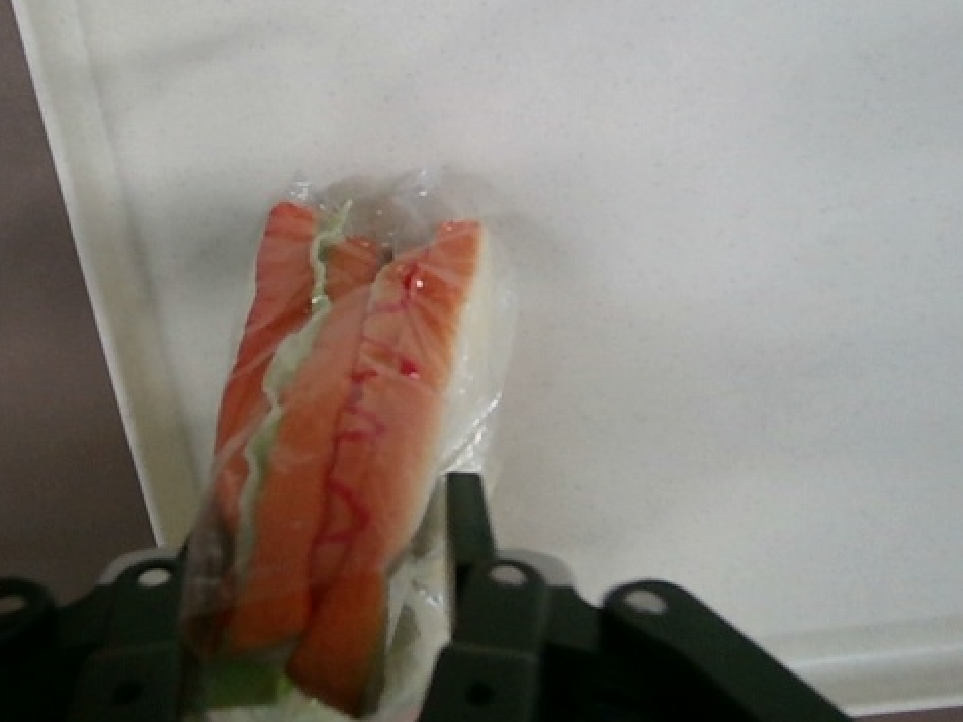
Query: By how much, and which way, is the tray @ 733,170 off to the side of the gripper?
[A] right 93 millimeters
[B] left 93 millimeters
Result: [A] right 93 millimeters
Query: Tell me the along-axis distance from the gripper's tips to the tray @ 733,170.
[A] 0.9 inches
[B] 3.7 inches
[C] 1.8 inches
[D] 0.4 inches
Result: [C] 1.8 inches
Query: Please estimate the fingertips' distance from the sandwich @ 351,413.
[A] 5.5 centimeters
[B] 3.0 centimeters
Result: [B] 3.0 centimeters
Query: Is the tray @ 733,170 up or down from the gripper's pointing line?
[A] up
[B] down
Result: [A] up
